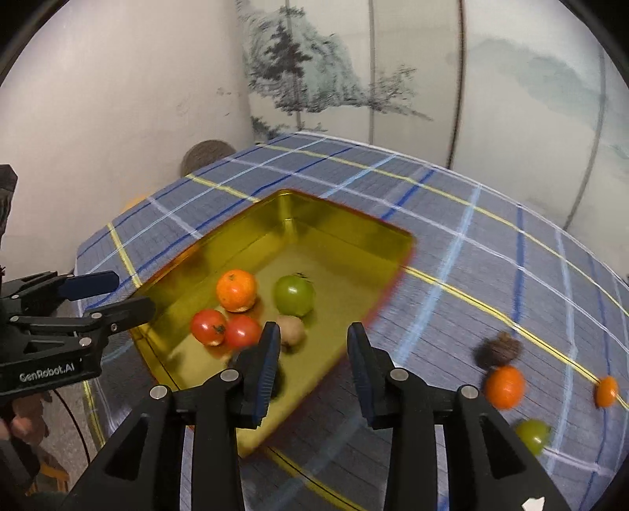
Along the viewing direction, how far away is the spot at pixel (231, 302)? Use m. 0.203 m
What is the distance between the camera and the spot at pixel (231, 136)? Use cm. 155.1 cm
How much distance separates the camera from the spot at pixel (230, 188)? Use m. 0.413 m
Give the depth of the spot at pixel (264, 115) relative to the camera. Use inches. 56.1 in
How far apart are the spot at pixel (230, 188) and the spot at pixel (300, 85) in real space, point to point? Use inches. 44.2 in
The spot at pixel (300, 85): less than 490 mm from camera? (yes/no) no
